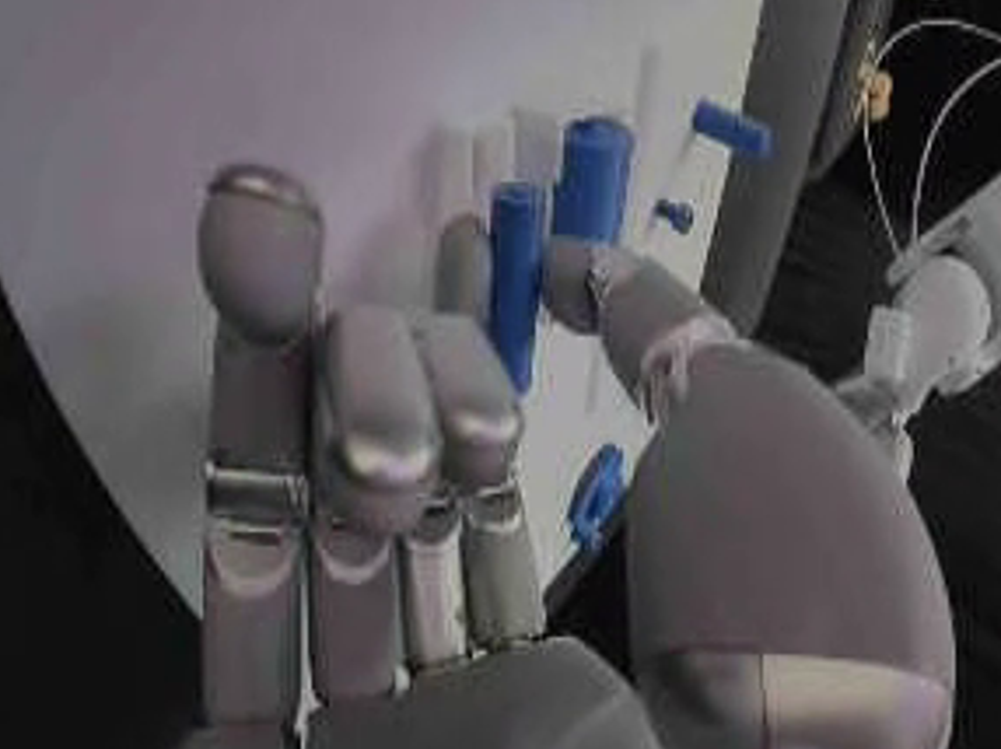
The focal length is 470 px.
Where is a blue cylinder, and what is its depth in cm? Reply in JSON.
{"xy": [589, 201], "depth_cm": 15.6}
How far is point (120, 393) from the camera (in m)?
0.08
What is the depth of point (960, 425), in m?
1.29
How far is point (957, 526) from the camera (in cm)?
103.3
